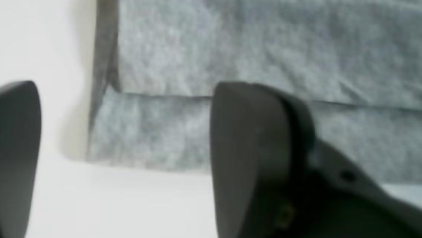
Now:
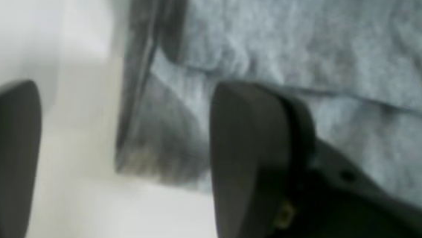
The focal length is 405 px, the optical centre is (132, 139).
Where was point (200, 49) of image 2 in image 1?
[130, 81]
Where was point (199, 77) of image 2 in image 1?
[136, 98]
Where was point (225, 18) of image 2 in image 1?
[144, 60]
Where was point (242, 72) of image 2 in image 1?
[162, 92]
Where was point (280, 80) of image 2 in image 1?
[189, 93]
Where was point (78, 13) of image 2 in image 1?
[63, 71]
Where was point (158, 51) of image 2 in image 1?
[109, 86]
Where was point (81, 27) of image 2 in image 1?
[65, 79]
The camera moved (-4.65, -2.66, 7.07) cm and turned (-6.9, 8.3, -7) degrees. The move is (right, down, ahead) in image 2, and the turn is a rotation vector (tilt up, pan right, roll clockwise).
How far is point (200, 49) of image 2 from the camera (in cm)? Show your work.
In image 1: (130, 81)
Lens distortion: small
With the camera's turn undone = (130, 81) rotated by (6.9, -8.3, 7) degrees = (81, 26)
Disparity in x = 81 - 200 = -119 px
Pixels from centre = 81 - 132 = -51 px
Depth = (focal length * move right - pixels from centre * move ahead) / disparity = (405 * (-4.65) - (-51) * 7.07) / (-119) = (-1883.25 - (-360.57)) / (-119) = -1522.68 / (-119) = 12.8 cm
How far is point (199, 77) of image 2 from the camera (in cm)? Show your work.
In image 1: (136, 98)
Lens distortion: small
With the camera's turn undone = (136, 98) rotated by (6.9, -8.3, 7) degrees = (85, 45)
Disparity in x = 85 - 199 = -114 px
Pixels from centre = 85 - 132 = -47 px
Depth = (focal length * move right - pixels from centre * move ahead) / disparity = (405 * (-4.65) - (-47) * 7.07) / (-114) = (-1883.25 - (-332.29)) / (-114) = -1550.96 / (-114) = 13.6 cm
